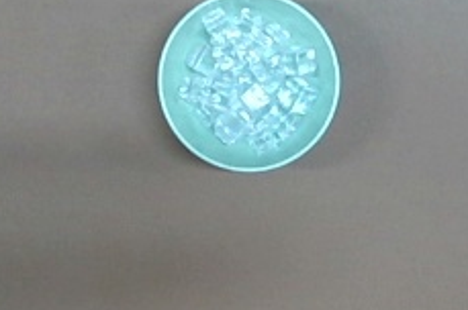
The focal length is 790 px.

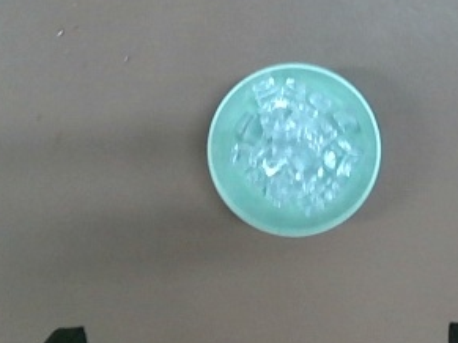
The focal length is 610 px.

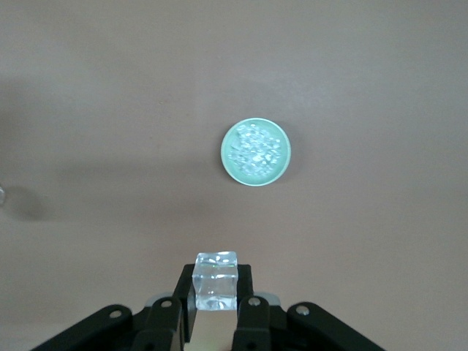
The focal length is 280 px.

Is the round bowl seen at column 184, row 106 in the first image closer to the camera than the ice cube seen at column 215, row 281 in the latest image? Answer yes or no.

No

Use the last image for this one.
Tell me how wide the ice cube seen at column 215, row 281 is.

2.3 cm

